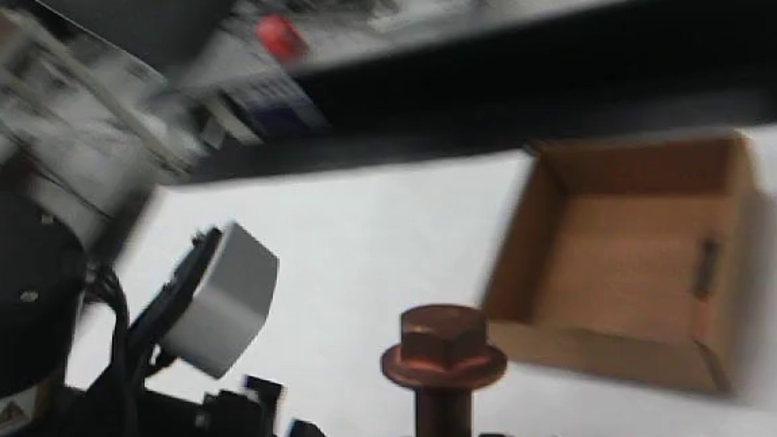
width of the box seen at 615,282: 153 mm
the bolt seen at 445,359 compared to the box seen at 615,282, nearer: the bolt
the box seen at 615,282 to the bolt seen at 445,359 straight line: 383 mm
